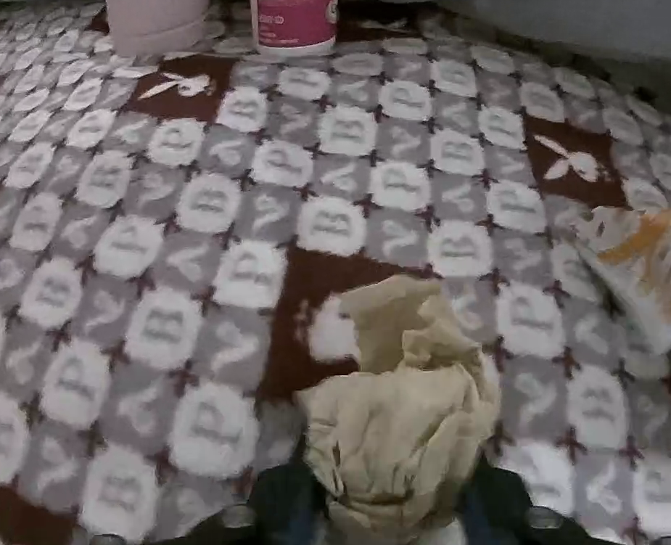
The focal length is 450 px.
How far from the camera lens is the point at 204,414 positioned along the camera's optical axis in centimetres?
12.5

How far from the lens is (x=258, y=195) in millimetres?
173

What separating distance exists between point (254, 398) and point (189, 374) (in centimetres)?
2.2

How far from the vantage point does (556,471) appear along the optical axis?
0.114 m

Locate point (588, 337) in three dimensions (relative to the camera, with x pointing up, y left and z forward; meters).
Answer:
(-0.021, -0.090, 0.140)

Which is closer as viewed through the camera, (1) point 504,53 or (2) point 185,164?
(2) point 185,164

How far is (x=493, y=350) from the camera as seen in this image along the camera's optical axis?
13.8 cm

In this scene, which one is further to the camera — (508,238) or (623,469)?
(508,238)

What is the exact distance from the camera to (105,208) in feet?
0.541

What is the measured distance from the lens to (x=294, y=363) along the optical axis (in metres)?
0.136

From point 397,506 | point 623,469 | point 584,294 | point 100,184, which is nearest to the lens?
point 397,506

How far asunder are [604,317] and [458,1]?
0.204m

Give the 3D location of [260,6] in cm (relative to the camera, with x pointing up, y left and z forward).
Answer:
(14.7, 4.5, 21.3)

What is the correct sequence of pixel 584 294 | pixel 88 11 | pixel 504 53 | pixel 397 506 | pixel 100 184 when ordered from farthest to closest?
pixel 88 11 > pixel 504 53 > pixel 100 184 > pixel 584 294 > pixel 397 506

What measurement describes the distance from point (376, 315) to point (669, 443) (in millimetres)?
115

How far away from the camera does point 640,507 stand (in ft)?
0.341

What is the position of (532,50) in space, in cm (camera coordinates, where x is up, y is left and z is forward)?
(14.4, -11.8, 23.7)

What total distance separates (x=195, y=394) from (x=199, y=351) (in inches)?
0.56

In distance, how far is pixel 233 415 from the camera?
0.125 m

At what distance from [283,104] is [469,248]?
0.361 feet

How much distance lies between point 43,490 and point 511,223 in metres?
0.194

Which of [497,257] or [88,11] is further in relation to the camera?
[88,11]

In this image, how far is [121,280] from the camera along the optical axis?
14.8 centimetres
